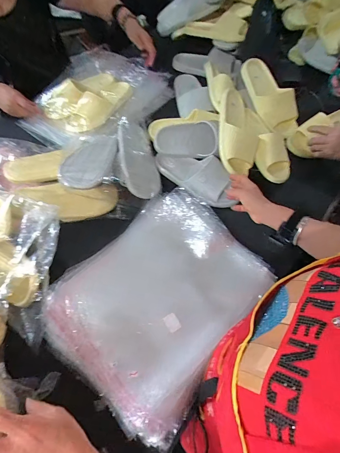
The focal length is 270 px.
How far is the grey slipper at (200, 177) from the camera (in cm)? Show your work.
Edge pixels: (157, 154), (236, 202)
True size parallel to the image plane ≈ 25.3 cm
Size in the image = √((236 - 157)² + (202 - 154)²) = 92 px
Distance = focal length · true size / size in the image = 270 · 25.3 / 92 = 74.2 cm
